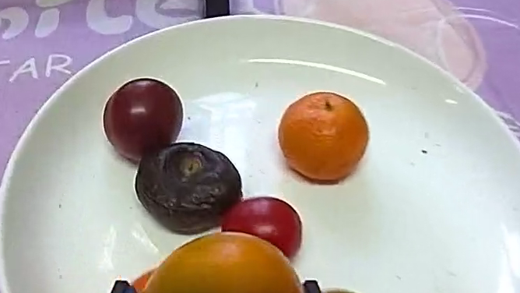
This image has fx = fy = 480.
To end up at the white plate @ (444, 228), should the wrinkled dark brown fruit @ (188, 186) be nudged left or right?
Right.
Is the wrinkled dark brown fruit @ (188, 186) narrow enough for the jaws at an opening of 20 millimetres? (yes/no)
No.
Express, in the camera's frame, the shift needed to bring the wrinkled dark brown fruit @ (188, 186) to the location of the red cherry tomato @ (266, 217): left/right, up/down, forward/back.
Right: 31 millimetres / down: 12 millimetres / back: 13 millimetres.
